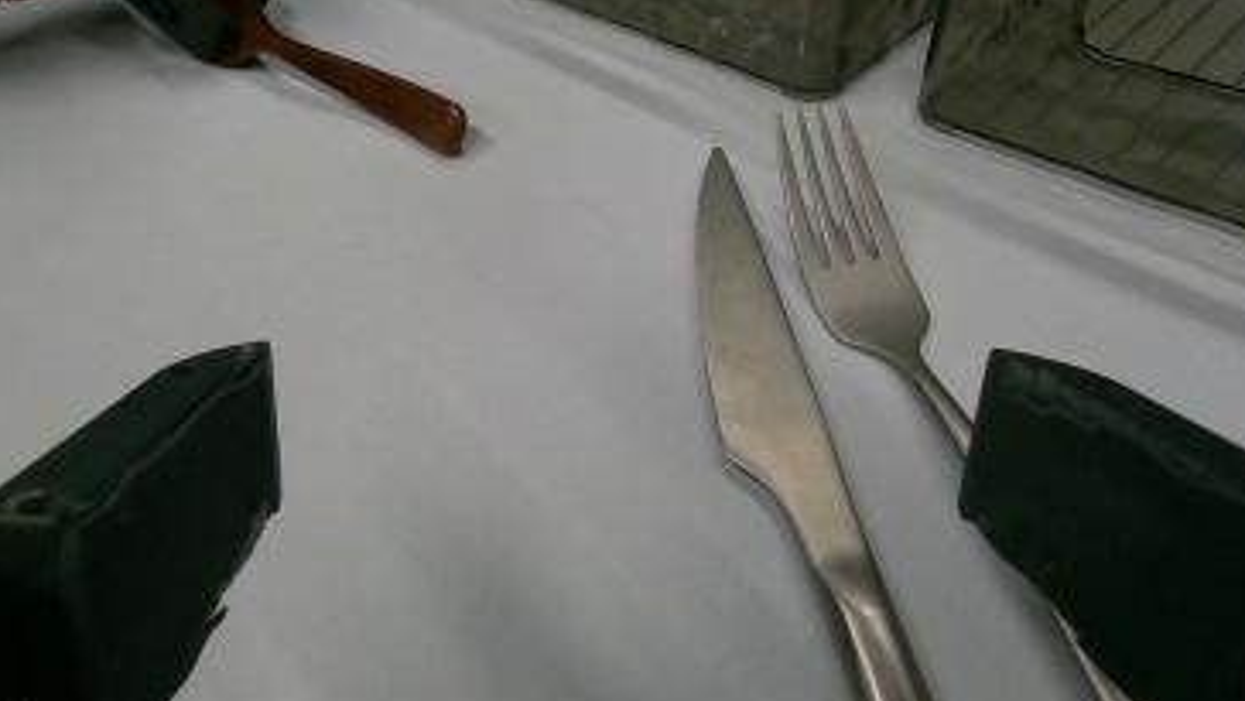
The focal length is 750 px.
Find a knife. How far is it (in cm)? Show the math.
Position in the image: (767, 408)
Edge pixels: (743, 467), (826, 435)
Span in the image = sqrt((826 - 743)**2 + (467 - 435)**2) = 89 px
Real span ~ 1.9 cm
Distance from the camera = focal length * real span / span in the image = 750 * 1.9 / 89 = 16.0 cm
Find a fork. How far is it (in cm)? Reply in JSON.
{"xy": [867, 302], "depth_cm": 17.4}
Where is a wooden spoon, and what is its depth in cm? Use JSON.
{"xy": [429, 117], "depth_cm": 23.8}
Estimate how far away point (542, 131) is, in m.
0.229
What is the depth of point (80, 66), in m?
0.334
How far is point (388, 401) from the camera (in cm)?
16.9
